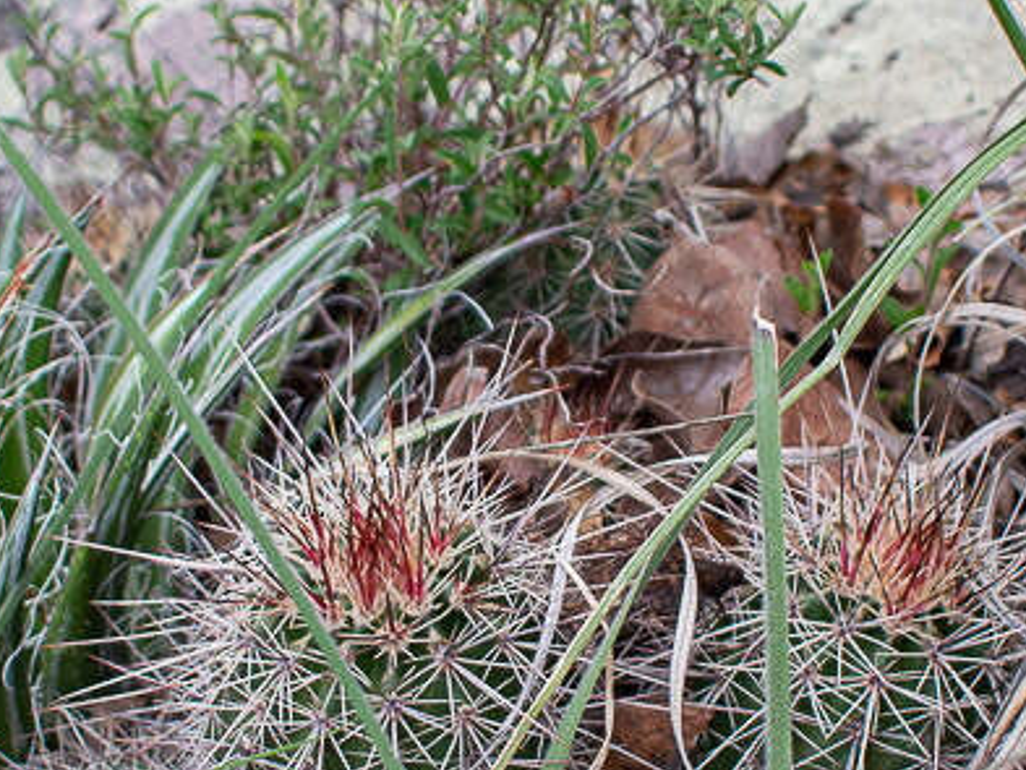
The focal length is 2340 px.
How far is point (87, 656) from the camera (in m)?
0.555
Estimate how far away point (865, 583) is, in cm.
46.4
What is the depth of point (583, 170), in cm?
59.3
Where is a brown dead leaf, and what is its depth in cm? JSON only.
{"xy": [721, 343], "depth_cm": 57.1}
